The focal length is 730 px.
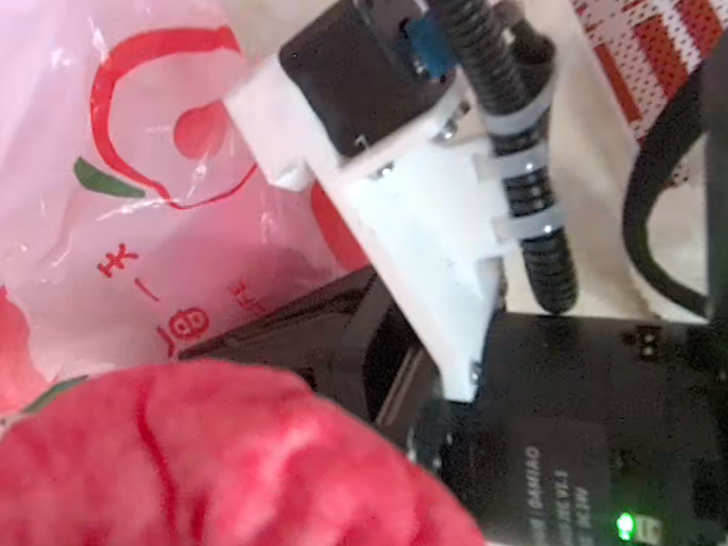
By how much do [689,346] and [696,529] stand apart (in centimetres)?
3.9

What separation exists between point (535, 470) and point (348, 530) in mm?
128

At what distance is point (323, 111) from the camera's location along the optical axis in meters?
0.170

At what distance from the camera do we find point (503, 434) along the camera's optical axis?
0.196 m

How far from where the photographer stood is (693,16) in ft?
1.982

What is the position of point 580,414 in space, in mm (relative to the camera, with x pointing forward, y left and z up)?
(192, -46, -29)

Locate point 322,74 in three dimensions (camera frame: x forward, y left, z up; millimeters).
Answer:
(166, 10, 43)

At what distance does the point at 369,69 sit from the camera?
0.553ft

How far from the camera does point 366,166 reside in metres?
0.174

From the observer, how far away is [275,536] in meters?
0.070

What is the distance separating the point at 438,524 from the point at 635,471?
12.2cm

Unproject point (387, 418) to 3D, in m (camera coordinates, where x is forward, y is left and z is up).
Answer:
(0.185, -0.003, -0.032)

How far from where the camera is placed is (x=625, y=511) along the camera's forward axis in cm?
18.8

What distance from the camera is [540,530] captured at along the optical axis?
0.648 ft

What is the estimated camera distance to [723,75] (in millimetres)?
148
